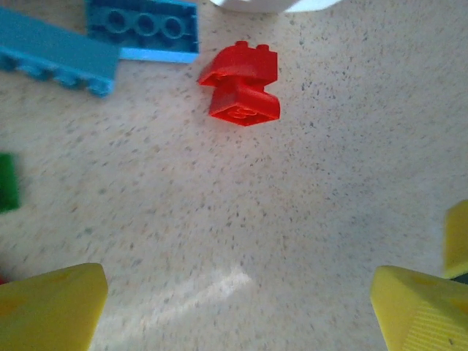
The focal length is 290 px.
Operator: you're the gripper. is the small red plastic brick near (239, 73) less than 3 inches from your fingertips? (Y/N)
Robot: N
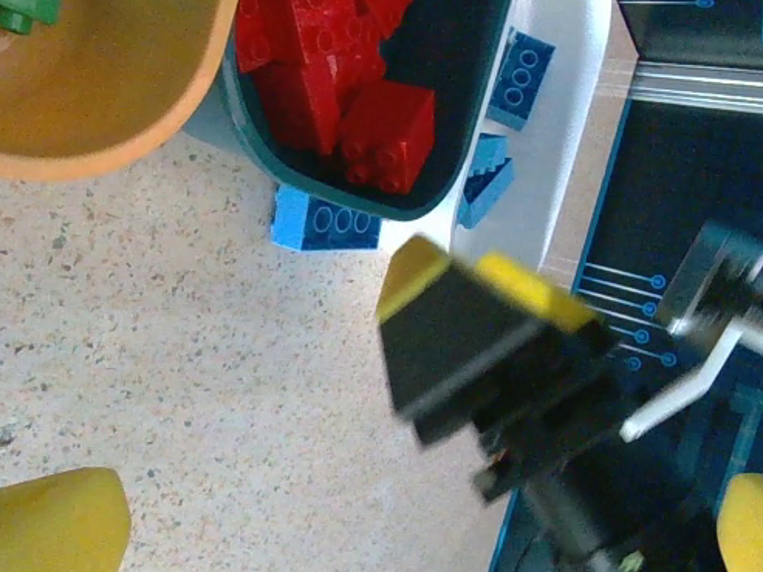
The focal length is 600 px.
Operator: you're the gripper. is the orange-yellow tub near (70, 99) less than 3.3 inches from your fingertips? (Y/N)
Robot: N
